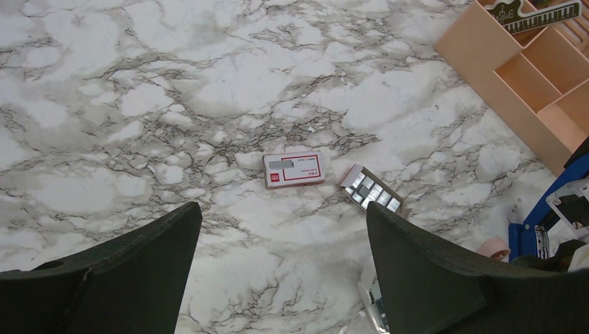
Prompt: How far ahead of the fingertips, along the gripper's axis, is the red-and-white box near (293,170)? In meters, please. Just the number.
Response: 0.141

